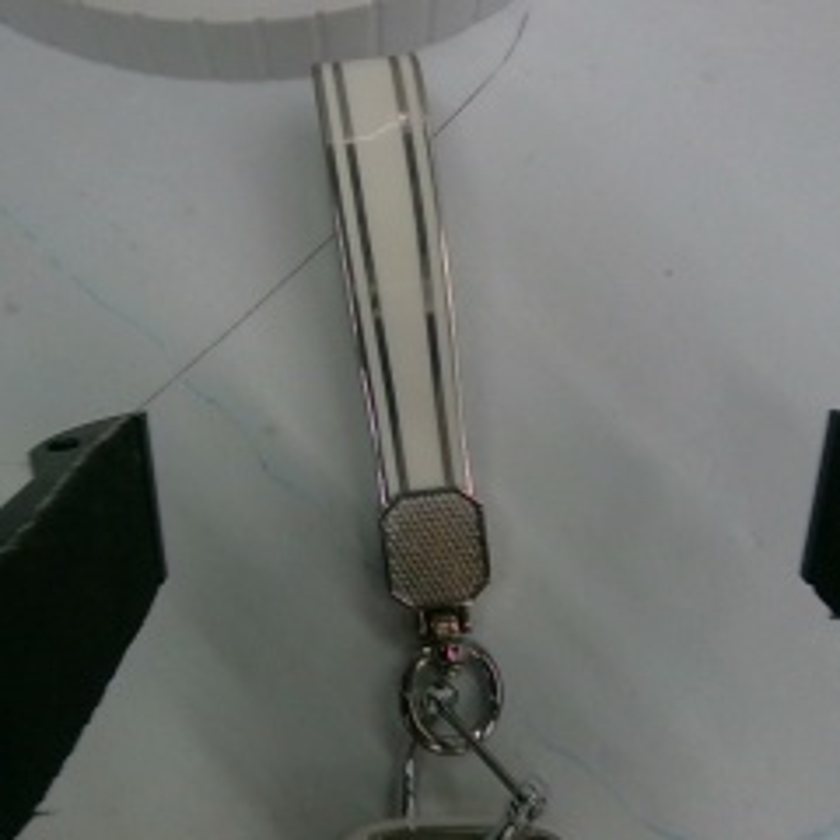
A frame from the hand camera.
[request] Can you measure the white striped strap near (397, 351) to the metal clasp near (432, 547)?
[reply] 31 millimetres.
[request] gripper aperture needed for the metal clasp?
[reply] 15 millimetres.
